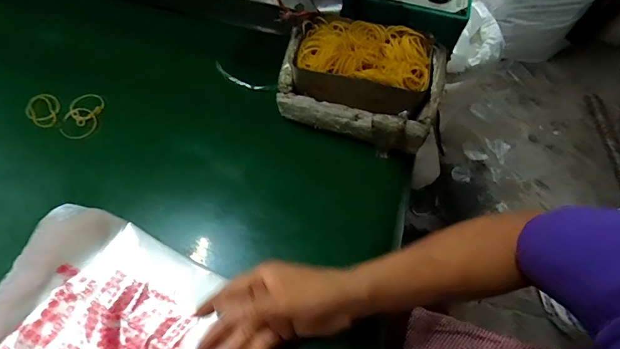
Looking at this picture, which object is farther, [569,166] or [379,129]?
[569,166]

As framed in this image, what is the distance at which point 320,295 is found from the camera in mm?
304

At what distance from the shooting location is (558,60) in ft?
4.713

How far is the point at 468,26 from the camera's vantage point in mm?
784

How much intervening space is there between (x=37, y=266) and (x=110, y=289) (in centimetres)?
7.0

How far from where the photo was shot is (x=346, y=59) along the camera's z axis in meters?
0.449

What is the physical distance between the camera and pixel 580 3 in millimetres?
1170

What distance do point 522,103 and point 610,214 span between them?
124.4cm

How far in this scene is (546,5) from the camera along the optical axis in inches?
48.16

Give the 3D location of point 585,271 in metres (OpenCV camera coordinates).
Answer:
(0.196, 0.069, 0.266)

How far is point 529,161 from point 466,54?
0.632 metres

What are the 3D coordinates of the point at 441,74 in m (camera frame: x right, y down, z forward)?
(0.168, -0.129, 0.478)

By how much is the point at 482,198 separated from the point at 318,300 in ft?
3.423

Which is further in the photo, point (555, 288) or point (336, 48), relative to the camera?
point (336, 48)

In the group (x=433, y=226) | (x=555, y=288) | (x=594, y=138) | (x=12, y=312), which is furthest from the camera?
(x=594, y=138)

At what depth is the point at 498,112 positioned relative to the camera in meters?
1.385

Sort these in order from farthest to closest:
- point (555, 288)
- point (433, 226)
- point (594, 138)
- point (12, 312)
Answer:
point (594, 138) → point (433, 226) → point (12, 312) → point (555, 288)

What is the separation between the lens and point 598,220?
29.4 centimetres

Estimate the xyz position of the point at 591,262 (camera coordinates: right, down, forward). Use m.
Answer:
(0.200, 0.062, 0.264)

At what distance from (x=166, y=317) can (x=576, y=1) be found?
56.63 inches

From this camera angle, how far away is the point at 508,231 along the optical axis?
357 millimetres

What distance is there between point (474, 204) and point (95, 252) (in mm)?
1084
